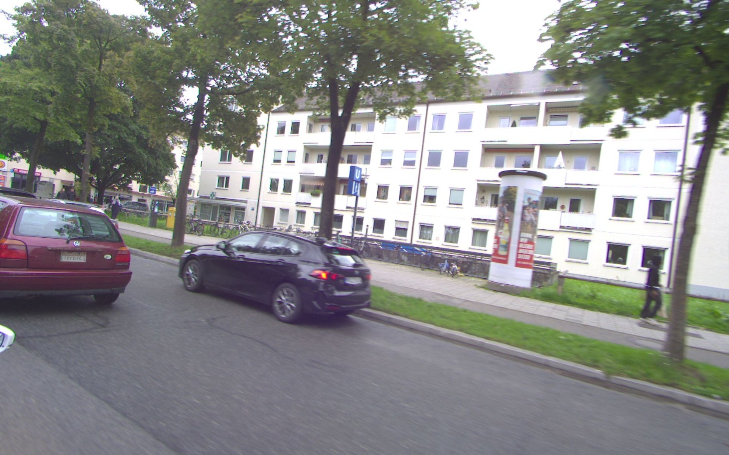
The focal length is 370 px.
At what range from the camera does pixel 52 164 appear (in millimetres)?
30770

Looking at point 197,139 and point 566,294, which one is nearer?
point 566,294

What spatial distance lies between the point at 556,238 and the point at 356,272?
23728 mm

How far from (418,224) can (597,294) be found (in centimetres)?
1953

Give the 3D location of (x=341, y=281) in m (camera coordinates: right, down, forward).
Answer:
(-0.41, 0.71, 6.31)

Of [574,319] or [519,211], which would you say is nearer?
[574,319]

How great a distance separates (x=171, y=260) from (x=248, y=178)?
31.2 metres

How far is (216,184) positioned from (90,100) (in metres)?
27.3

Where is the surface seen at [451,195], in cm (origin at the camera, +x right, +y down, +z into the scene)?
(686, -325, 3005)

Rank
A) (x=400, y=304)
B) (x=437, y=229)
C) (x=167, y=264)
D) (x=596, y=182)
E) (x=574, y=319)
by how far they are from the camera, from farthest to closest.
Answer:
1. (x=437, y=229)
2. (x=596, y=182)
3. (x=167, y=264)
4. (x=574, y=319)
5. (x=400, y=304)

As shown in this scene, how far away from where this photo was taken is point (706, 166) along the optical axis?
19.3 ft

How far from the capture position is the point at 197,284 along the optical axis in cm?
750

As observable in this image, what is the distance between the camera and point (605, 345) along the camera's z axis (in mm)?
6861

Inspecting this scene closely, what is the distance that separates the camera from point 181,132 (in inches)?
552

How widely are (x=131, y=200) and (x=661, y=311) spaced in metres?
69.4

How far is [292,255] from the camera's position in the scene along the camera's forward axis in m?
6.91

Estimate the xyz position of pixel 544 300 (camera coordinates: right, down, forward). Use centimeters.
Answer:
(562, 192, 1179)

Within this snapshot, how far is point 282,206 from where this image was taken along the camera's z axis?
127ft

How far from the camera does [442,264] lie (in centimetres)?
1623

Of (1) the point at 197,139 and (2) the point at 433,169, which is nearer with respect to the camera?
(1) the point at 197,139

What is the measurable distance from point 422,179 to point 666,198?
16.2m

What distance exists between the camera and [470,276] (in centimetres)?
1671

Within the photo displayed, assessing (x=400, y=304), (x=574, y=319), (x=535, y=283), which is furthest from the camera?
(x=535, y=283)
